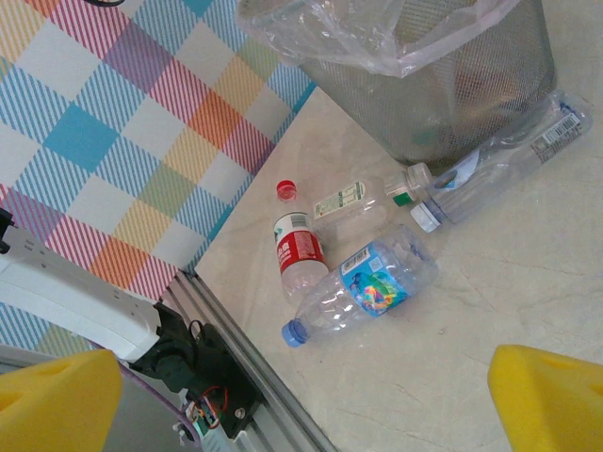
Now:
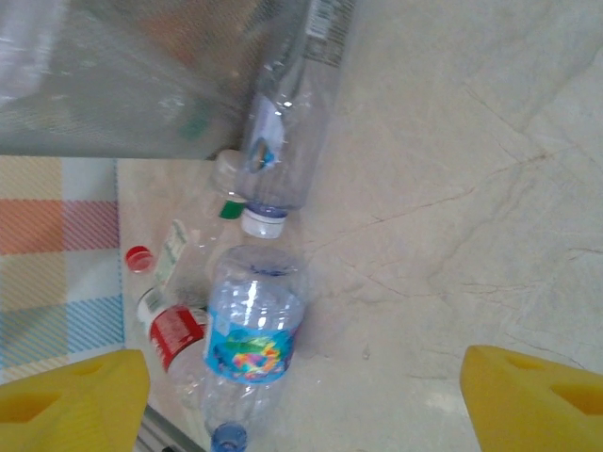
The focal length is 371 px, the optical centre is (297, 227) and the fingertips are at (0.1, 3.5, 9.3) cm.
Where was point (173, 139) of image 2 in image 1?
[405, 137]
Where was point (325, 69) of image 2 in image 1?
[535, 159]
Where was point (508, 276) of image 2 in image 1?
[575, 329]
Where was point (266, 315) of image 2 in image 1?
[403, 276]
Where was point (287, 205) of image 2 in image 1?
[451, 219]
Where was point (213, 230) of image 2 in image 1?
[381, 203]
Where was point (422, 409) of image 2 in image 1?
[464, 377]
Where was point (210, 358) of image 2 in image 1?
[347, 277]
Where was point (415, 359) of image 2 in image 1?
[479, 348]
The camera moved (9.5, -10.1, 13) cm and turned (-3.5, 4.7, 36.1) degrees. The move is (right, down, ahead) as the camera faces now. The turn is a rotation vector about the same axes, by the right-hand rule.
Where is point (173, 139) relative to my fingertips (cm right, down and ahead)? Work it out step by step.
Same point in image 1: (405, 137)
Lens distortion: small
With the camera's turn undone = (405, 137) rotated by (3.5, -4.7, -36.1) degrees = (296, 78)
Parallax in x = 296 - 173 = 123 px
Pixels from centre = 296 - 297 = -1 px
Depth = (focal length * move right - pixels from centre * move ahead) / parallax = (371 * 9.5 - (-1) * 13) / 123 = (3524.5 - (-13)) / 123 = 3537.5 / 123 = 28.8 cm
Right of the camera = (x - centre x) * depth / focal length = (173 - 297) * 28.8 / 371 = -9.6 cm
Down from the camera = (y - centre y) * depth / focal length = (139 - 227) * 28.8 / 371 = -6.8 cm
Offset = (right, down, depth) - fingertips = (-9.6, -6.8, 28.8) - (0.1, 3.5, 9.3) = (-9.7, -10.3, 19.5) cm
Would the fingertips close on that exact spot? no
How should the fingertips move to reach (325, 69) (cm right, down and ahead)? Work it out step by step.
Same point in image 1: (535, 159)
Lens distortion: small
With the camera's turn undone = (535, 159) rotated by (3.5, -4.7, -36.1) degrees = (411, 23)
Parallax in x = 411 - 325 = 86 px
Pixels from centre = 411 - 297 = 114 px
Depth = (focal length * move right - pixels from centre * move ahead) / parallax = (371 * 9.5 - 114 * 13) / 86 = (3524.5 - 1482) / 86 = 2042.5 / 86 = 23.8 cm
Right of the camera = (x - centre x) * depth / focal length = (325 - 297) * 23.8 / 371 = 1.8 cm
Down from the camera = (y - centre y) * depth / focal length = (69 - 227) * 23.8 / 371 = -10.1 cm
Offset = (right, down, depth) - fingertips = (1.8, -10.1, 23.8) - (0.1, 3.5, 9.3) = (1.7, -13.6, 14.5) cm
Would the fingertips close on that exact spot? no
